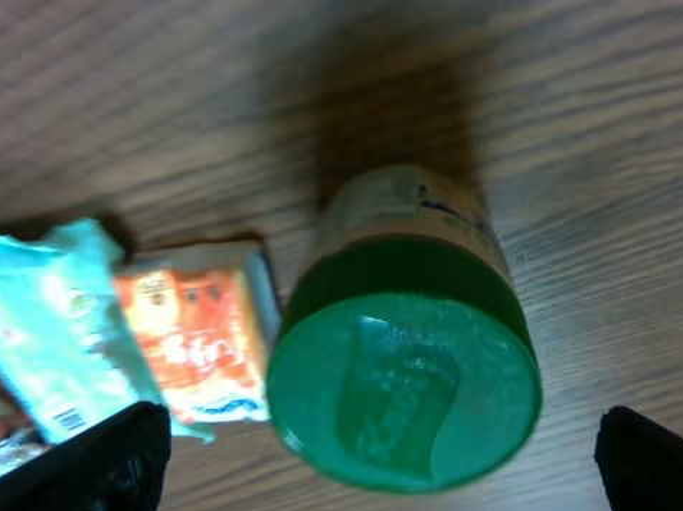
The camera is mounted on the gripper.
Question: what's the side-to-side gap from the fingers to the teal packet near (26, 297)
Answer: Left by 12.8 cm.

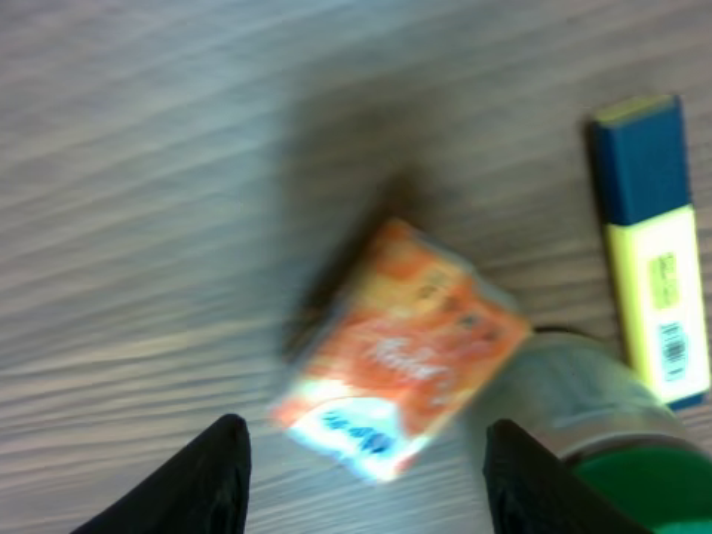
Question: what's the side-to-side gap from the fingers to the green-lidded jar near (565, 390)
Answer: Right by 6.1 cm.

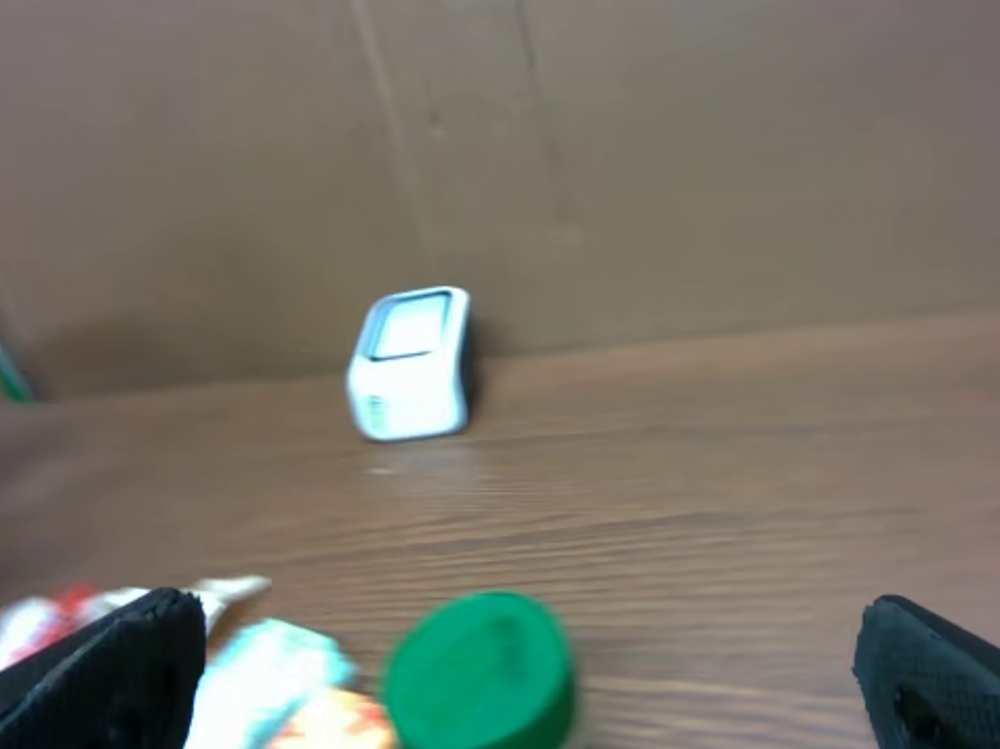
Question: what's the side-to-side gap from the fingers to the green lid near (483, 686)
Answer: Left by 1.7 cm.

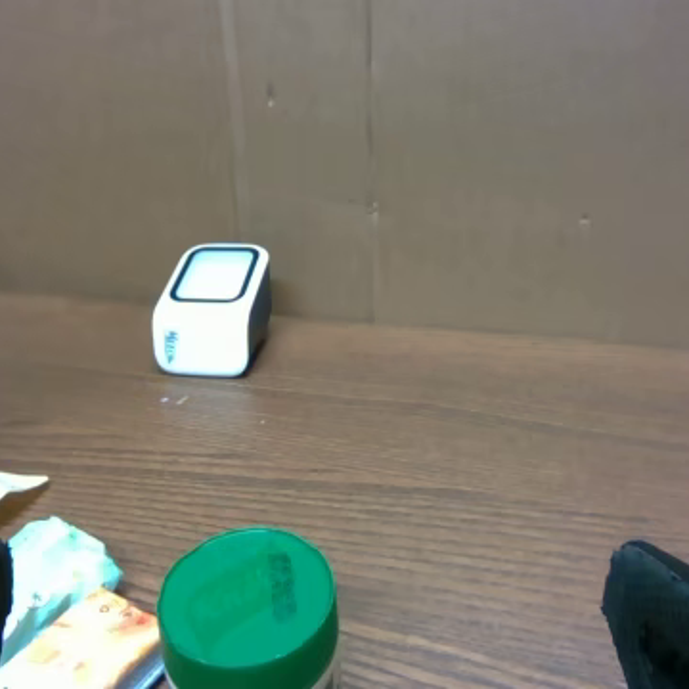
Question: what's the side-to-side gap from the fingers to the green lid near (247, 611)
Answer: Left by 2.3 cm.

